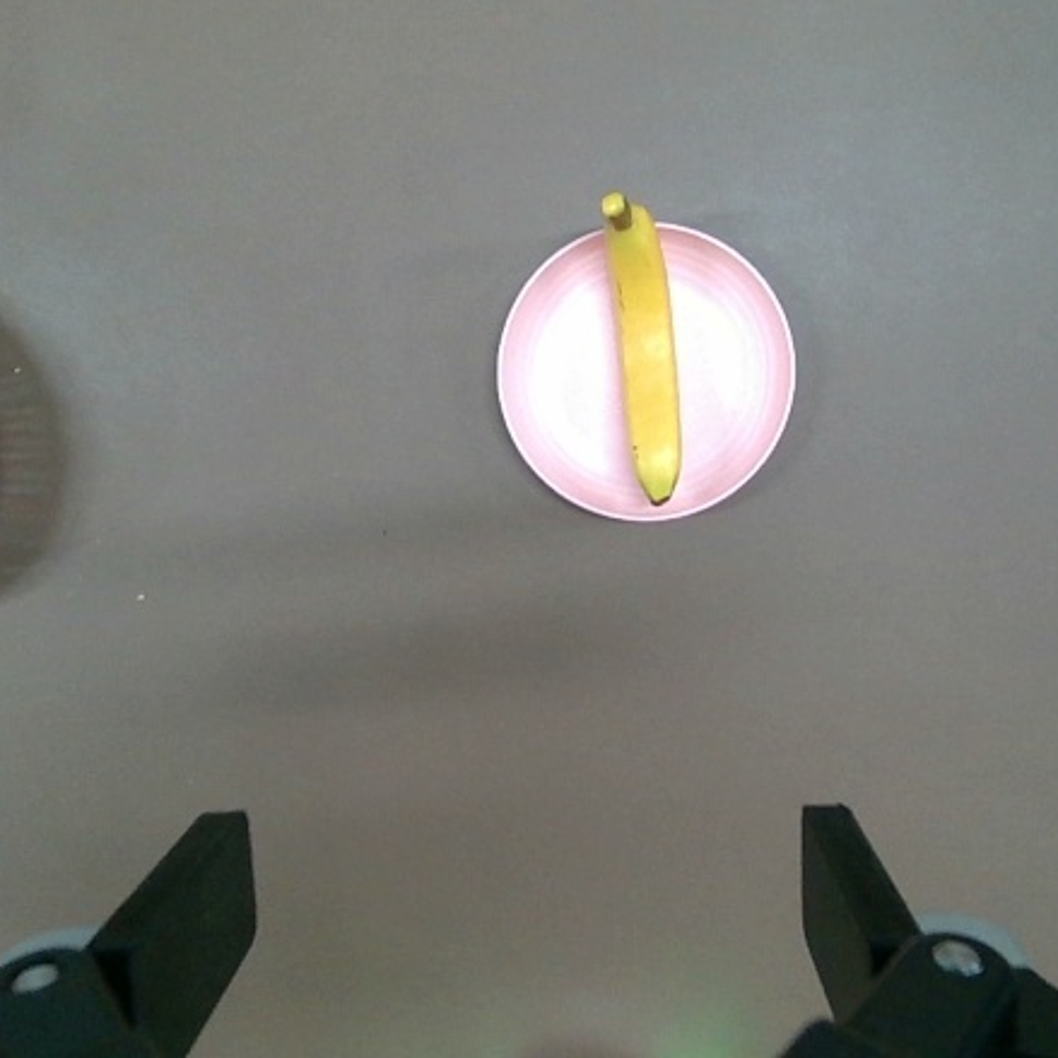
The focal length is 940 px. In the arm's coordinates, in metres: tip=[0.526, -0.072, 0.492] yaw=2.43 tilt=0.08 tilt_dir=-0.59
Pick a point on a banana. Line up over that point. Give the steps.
Banana: at (644, 348)
Going straight down, the gripper lands at: (622, 482)
Error right in the picture ≈ 0.016 m
Error up in the picture ≈ 0.090 m
Picture right, in the arm's axes = (cos(yaw), sin(yaw)) = (cos(2.43), sin(2.43)) = (-0.757, 0.653)
Picture up, in the arm's axes = (-sin(yaw), cos(yaw)) = (-0.653, -0.757)
Move = error right × picture right + error up × picture up = 0.016 × (-0.757, 0.653) + 0.090 × (-0.653, -0.757) = (-0.071, -0.058) m
Target = tip + move = (0.526, -0.072) + (-0.071, -0.058) = (0.455, -0.130) m
Length of the move = √((-0.071)² + (-0.058)²) = 0.092 m
Lined up before moving (within 0.02 m)? 0.092 ≥ 0.02, so no
